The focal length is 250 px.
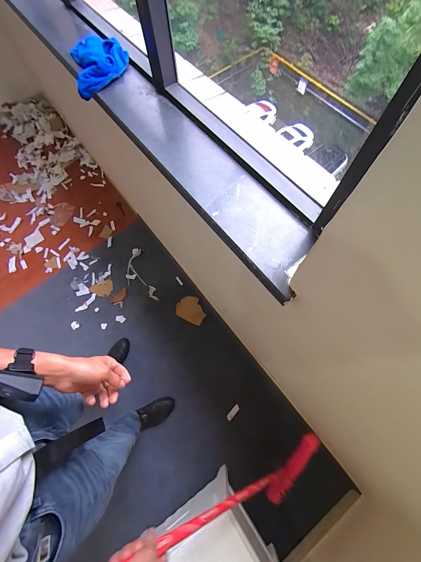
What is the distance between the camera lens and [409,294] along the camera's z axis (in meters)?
0.897

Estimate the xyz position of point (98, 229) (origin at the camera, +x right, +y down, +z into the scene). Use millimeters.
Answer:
(-736, -341, 1629)

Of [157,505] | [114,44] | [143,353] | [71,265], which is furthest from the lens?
[71,265]

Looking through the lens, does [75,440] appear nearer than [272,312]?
Yes

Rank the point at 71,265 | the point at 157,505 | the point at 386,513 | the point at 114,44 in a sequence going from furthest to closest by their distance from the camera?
the point at 71,265 → the point at 157,505 → the point at 386,513 → the point at 114,44

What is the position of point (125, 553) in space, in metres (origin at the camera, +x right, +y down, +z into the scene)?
(-0.136, 0.434, 0.394)

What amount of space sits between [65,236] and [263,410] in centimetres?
155.7

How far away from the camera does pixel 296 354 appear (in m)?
1.154

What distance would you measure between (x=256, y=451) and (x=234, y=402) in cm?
22.2

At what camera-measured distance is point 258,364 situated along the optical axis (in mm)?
1263

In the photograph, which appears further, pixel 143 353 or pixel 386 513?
pixel 143 353

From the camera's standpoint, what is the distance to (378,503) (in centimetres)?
86.0

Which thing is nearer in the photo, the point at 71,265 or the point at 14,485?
the point at 14,485

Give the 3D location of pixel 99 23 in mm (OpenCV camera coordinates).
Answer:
(-333, -774, 744)

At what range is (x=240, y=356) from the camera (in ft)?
4.258

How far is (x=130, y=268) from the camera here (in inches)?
58.76

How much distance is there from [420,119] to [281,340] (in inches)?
38.38

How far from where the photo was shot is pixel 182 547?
2.289 feet

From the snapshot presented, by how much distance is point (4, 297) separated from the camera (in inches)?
61.05

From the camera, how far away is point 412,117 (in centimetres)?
36.5

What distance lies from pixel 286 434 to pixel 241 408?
8.97 inches

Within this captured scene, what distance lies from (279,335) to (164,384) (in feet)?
2.107

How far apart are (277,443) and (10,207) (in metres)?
2.139
